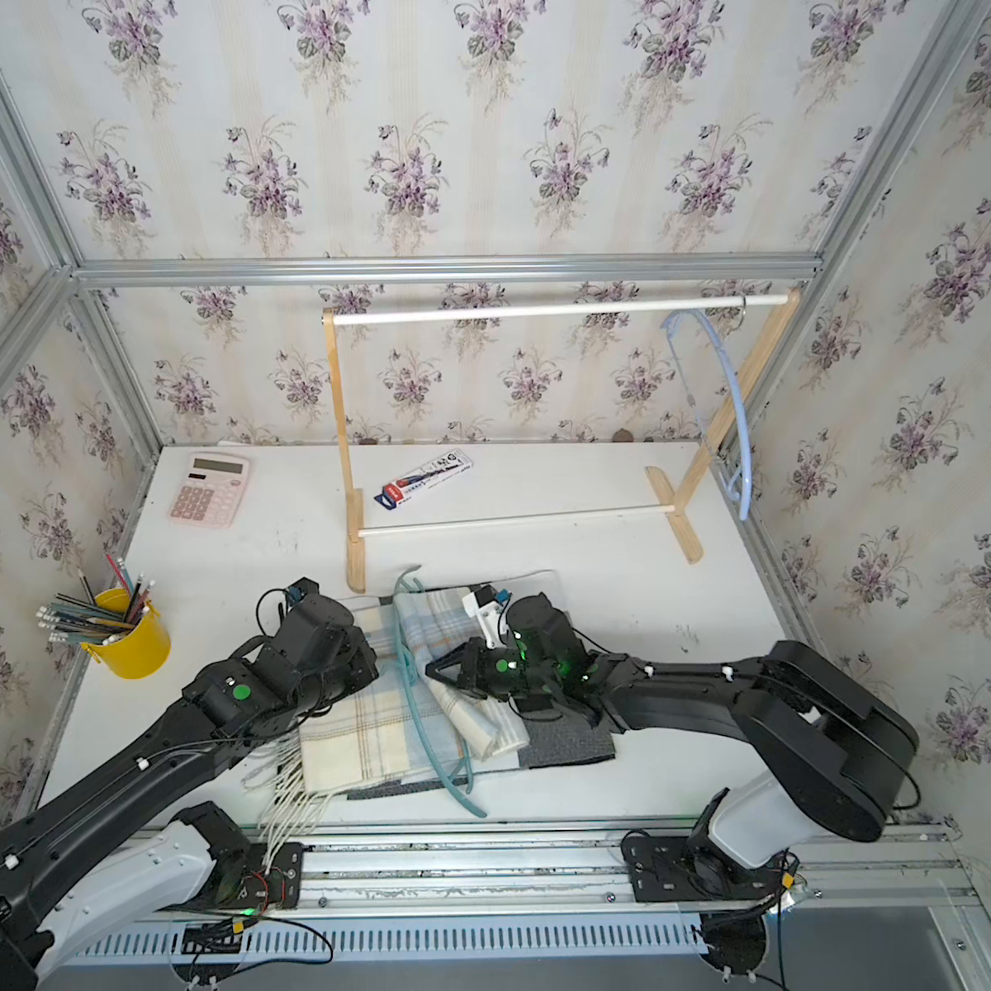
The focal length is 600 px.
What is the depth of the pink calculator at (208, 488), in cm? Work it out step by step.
True size: about 13.5 cm
Edges: (203, 523), (212, 454)
Apparent size = sqrt((212 - 203)^2 + (523 - 454)^2) = 70 px
Distance = focal length * true size / apparent size = 600 * 13.5 / 70 = 115.7 cm
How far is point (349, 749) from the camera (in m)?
0.826
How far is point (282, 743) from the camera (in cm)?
84.3
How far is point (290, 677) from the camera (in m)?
0.577
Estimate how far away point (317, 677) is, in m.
0.631
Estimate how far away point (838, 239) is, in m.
0.922
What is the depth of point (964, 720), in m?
0.760
